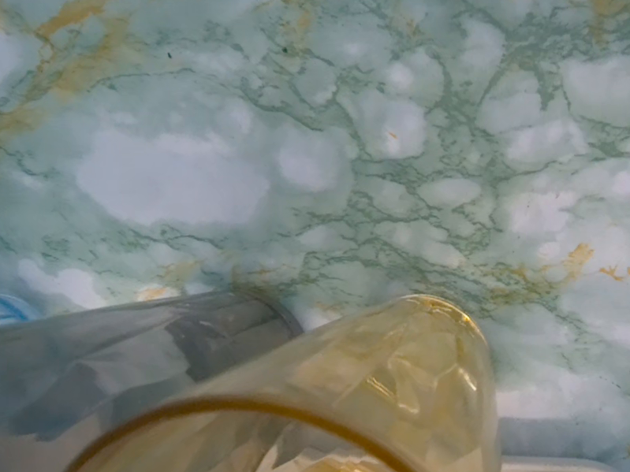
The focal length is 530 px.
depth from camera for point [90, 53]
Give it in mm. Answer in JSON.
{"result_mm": 267}

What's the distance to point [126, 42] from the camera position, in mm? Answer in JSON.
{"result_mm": 260}

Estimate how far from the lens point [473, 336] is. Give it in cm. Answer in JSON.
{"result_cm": 20.8}

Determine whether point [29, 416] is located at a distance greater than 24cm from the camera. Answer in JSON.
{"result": false}

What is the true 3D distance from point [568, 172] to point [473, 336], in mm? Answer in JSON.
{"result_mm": 73}

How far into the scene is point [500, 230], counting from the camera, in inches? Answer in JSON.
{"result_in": 7.9}

